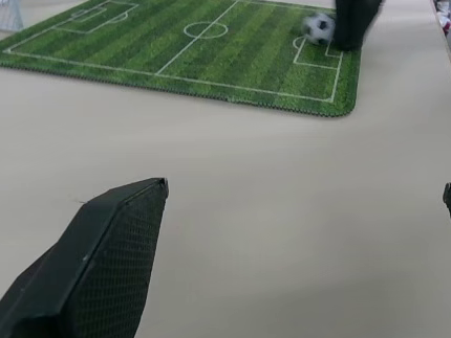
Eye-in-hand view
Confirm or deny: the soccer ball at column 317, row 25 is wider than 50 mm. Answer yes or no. No
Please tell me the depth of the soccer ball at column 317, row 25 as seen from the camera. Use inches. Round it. Looks like 12 in.
